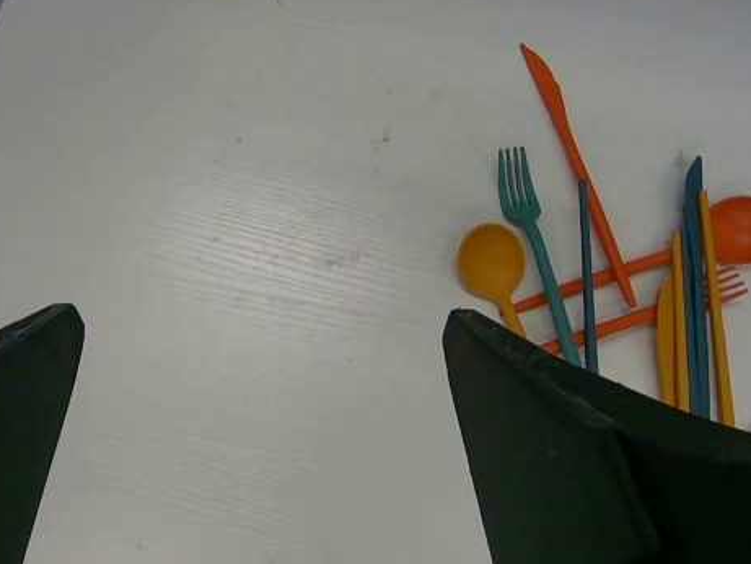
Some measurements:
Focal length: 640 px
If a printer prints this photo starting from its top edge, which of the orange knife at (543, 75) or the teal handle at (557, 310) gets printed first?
the orange knife
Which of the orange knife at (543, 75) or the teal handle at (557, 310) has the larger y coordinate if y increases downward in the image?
the teal handle
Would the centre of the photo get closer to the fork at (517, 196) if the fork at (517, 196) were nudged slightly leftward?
yes
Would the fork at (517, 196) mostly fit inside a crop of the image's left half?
no
